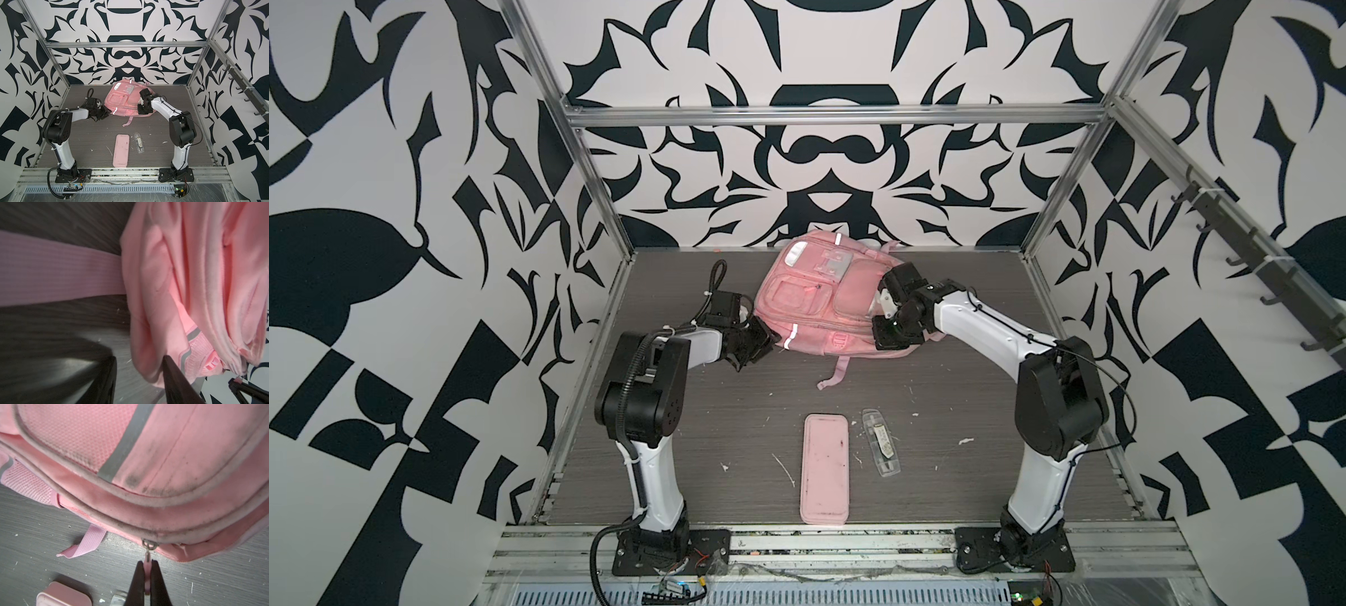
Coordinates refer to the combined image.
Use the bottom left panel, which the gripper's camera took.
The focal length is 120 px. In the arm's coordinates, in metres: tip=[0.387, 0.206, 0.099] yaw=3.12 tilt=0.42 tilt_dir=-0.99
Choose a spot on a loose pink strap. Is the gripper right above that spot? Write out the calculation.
Loose pink strap: pixel (85, 545)
Going straight down, the gripper lands at: (161, 526)
Error right in the picture ~ -0.110 m
Error up in the picture ~ -0.030 m
Picture right, in the arm's axes = (cos(yaw), sin(yaw)) = (cos(3.12), sin(3.12)) = (-1.000, 0.022)
Picture up, in the arm's axes = (-sin(yaw), cos(yaw)) = (-0.022, -1.000)
Move = error right * picture right + error up * picture up = -0.110 * (-1.000, 0.022) + (-0.030) * (-0.022, -1.000) = (0.111, 0.028) m
Target = tip + move = (0.387, 0.206) + (0.111, 0.028) = (0.498, 0.234) m
Distance to move = sqrt(0.111**2 + 0.028**2) = 0.114 m
Lined up (within 0.02 m)? 0.114 >= 0.02, so no
